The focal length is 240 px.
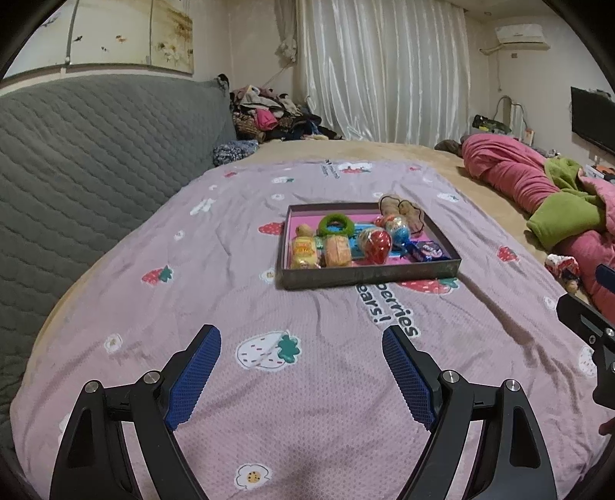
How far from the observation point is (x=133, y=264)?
1.297 feet

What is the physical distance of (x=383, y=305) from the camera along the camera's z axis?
31.7 centimetres

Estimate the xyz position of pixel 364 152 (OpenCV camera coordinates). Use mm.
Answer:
(326, -601, 1159)

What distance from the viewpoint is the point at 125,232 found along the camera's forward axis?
55.2 cm

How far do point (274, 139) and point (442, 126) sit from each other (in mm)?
2184

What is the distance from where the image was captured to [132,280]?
354mm

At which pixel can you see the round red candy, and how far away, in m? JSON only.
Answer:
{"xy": [376, 245], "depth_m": 0.367}

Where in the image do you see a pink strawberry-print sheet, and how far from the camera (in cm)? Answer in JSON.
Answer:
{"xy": [346, 385], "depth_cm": 22.0}

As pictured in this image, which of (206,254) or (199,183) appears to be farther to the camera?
(199,183)

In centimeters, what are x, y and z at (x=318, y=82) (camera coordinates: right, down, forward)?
(15.5, -194.3, 200.5)

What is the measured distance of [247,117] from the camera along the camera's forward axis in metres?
1.614

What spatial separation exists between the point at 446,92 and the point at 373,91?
1.047 meters

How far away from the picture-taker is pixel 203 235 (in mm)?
486

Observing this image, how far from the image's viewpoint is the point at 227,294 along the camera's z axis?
0.339m

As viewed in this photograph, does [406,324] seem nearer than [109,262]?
Yes

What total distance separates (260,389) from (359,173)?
735 mm

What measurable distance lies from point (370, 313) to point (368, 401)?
5.06 inches

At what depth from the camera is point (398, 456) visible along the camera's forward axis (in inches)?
5.70
